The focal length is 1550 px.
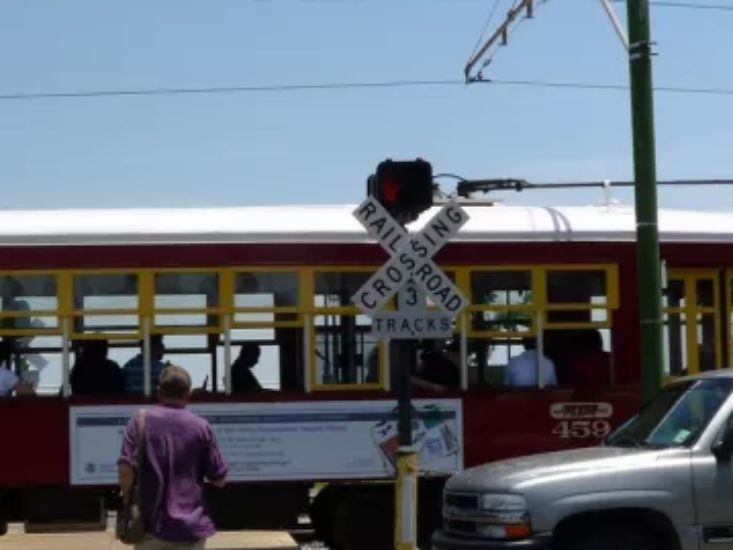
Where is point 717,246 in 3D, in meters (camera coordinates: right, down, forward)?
(3.34, -0.27, 14.94)

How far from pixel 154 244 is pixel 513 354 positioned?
3.50 metres

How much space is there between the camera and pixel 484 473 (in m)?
10.2

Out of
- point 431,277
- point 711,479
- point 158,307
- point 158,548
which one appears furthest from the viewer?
point 158,307

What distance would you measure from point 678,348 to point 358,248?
3313 millimetres

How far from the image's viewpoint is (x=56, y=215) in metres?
14.3

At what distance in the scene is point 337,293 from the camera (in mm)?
14306

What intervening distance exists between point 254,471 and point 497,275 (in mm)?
2905

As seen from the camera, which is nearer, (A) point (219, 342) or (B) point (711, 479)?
(B) point (711, 479)

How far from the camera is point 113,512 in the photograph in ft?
48.5

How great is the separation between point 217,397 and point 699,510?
542cm

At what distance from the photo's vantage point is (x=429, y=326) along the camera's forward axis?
39.3ft

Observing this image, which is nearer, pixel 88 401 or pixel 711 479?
pixel 711 479

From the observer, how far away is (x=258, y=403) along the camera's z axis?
1390 centimetres

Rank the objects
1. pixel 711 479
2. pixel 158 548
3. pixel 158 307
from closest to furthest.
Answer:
pixel 158 548 < pixel 711 479 < pixel 158 307

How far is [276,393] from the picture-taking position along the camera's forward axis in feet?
46.0

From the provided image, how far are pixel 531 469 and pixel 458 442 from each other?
169 inches

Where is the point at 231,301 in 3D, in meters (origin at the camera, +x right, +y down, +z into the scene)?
(-1.23, 0.24, 14.12)

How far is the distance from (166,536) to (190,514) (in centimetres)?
18

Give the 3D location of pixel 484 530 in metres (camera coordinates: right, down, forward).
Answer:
(0.75, 1.61, 9.76)

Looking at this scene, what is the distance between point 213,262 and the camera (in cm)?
1407

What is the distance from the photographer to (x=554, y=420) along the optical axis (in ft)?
47.1
